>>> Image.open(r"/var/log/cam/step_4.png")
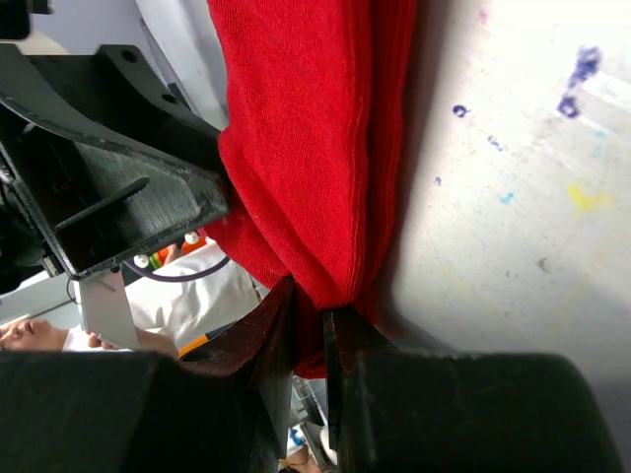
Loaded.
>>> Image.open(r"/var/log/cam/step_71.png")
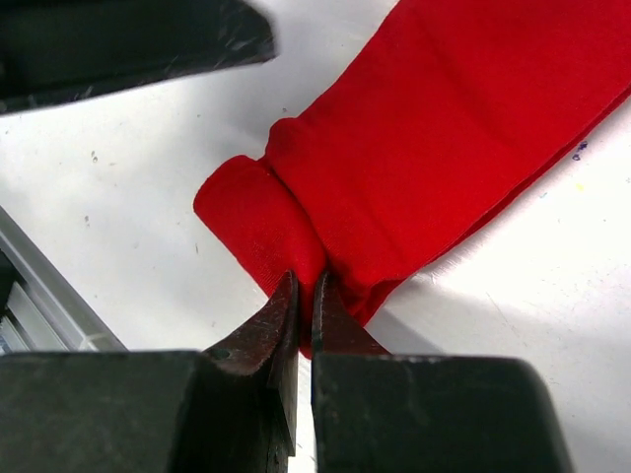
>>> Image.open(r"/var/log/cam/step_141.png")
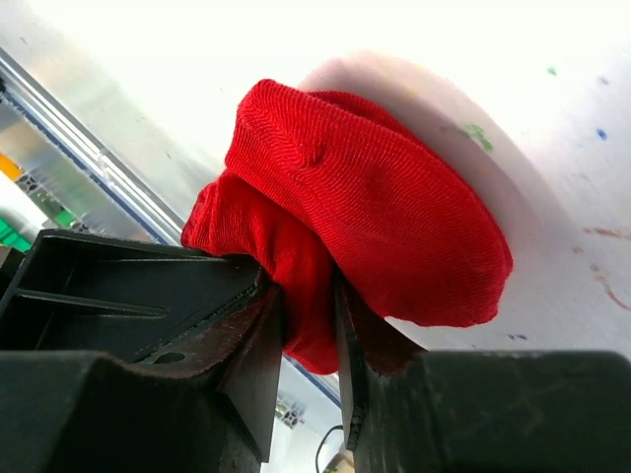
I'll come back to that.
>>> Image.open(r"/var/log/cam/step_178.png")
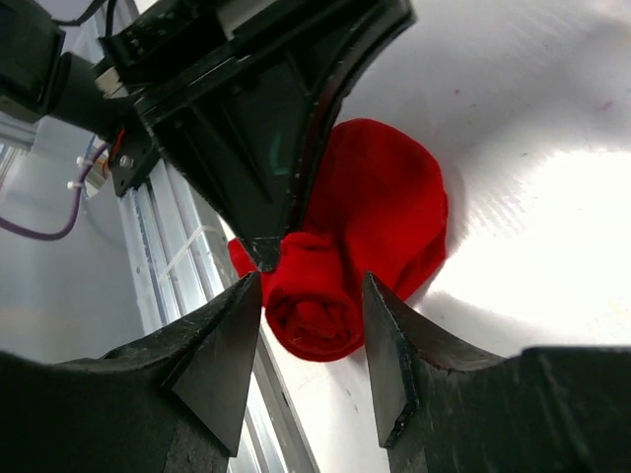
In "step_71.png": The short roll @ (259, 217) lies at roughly 5.9 inches from the camera.
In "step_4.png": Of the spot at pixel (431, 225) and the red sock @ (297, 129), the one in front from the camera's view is the spot at pixel (431, 225).
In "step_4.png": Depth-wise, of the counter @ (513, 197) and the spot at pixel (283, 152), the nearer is the counter @ (513, 197).
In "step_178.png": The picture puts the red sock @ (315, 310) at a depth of 5.9 inches.
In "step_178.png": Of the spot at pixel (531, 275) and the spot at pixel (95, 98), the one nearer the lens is the spot at pixel (531, 275).
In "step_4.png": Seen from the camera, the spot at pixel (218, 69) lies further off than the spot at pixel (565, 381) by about 7.2 inches.
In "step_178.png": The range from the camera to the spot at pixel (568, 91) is 5.7 inches.
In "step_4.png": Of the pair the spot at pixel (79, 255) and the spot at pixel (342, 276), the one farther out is the spot at pixel (79, 255).
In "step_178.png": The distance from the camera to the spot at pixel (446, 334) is 3.5 inches.
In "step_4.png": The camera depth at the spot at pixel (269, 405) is 3.2 inches.
